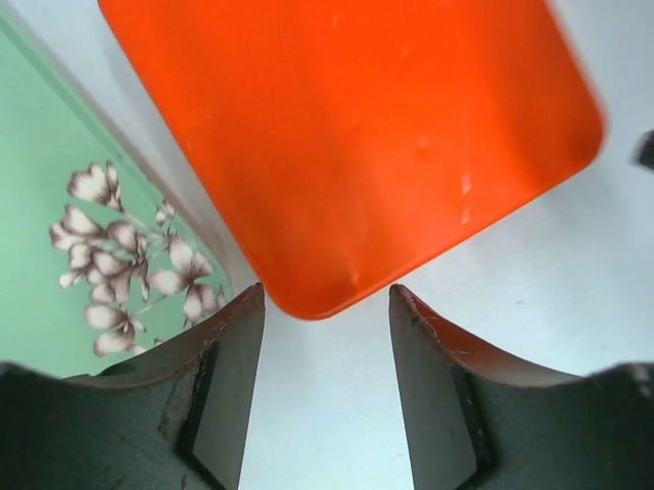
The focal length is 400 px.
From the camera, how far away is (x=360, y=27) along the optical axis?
17.8 cm

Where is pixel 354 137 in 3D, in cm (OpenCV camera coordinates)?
(1.1, -5.0, 18.0)

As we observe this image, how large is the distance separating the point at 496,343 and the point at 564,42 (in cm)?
17.0

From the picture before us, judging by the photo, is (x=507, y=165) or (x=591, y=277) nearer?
(x=507, y=165)

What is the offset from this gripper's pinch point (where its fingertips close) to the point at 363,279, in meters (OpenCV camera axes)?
(0.017, -0.004, 0.032)

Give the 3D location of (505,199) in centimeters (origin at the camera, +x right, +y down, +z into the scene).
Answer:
(8.1, -2.2, 18.4)

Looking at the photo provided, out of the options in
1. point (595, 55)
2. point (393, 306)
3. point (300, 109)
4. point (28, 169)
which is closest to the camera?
point (393, 306)

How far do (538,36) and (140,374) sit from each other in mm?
211

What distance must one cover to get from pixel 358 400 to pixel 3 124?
0.265 metres

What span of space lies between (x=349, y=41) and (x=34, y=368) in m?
0.248

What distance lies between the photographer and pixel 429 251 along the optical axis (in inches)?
7.16

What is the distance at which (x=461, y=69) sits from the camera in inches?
7.14

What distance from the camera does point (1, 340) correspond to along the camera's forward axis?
0.746ft

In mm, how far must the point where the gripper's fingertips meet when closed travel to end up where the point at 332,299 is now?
32

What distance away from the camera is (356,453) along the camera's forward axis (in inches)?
9.62

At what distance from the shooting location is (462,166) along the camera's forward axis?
18.3 cm

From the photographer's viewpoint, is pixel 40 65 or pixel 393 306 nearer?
pixel 393 306

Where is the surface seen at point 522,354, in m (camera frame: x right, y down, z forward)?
(0.122, 0.068, 0.252)

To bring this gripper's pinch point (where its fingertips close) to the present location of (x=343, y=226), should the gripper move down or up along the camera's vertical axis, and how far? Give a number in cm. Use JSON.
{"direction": "up", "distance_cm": 2.8}

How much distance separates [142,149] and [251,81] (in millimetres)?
97

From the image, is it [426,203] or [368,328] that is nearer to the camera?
[426,203]

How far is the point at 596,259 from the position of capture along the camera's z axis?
0.838 feet

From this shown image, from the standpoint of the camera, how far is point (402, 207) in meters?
0.181

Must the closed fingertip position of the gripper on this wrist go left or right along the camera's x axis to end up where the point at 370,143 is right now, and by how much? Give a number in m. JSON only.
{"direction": "right", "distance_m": 0.020}

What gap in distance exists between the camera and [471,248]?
0.820 feet

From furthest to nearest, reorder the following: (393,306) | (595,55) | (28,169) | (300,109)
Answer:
(595,55), (28,169), (300,109), (393,306)

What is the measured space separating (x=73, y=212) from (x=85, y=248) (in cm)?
2.2
